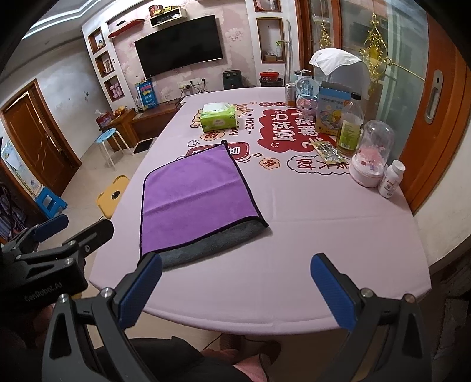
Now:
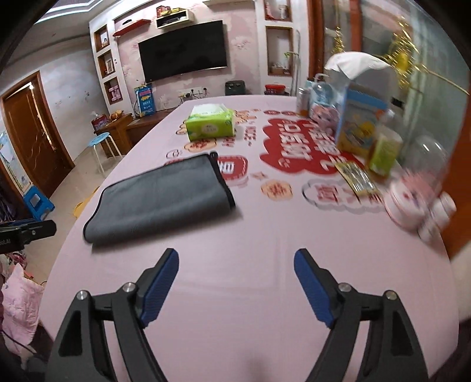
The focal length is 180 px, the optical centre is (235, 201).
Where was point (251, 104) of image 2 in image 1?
[249, 97]
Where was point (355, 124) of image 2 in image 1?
[328, 112]
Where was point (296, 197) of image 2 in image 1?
[283, 167]
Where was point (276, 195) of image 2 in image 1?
[270, 166]
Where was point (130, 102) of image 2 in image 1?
[132, 98]
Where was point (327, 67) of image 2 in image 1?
[310, 62]
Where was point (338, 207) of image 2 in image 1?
[312, 173]
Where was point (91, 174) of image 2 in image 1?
[100, 169]
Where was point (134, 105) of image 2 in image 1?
[136, 100]
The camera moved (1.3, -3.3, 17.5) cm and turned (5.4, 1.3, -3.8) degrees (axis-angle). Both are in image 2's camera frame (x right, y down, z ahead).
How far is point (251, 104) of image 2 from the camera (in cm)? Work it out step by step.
Match in image 1: (249, 97)
Lens distortion: too large to triangulate
Depth: about 71.4 cm
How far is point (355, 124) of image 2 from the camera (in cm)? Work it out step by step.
Match in image 1: (328, 112)
Lens distortion: too large to triangulate
Depth: about 35.1 cm
